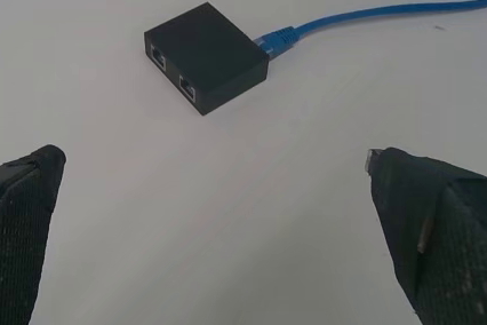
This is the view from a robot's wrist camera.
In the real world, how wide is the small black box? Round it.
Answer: 0.06 m
